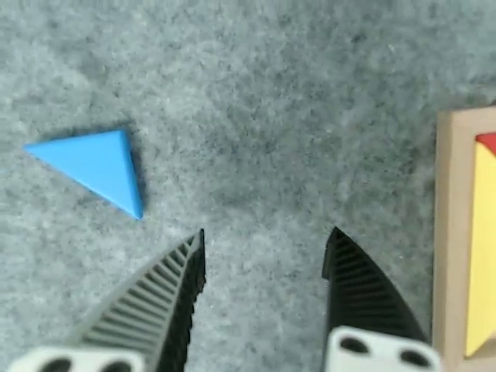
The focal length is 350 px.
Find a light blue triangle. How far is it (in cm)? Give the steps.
Pixel: (97, 164)
Edge pixels: (82, 184), (115, 130)
Size in the image = sqrt((115 - 82)^2 + (184 - 130)^2) = 63 px
Physical size: about 2.3 cm
Depth = focal length * physical size / size in the image = 350 * 2.3 / 63 = 12.8 cm
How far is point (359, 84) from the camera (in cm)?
12.7
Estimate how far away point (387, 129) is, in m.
0.13
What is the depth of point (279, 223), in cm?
13.9
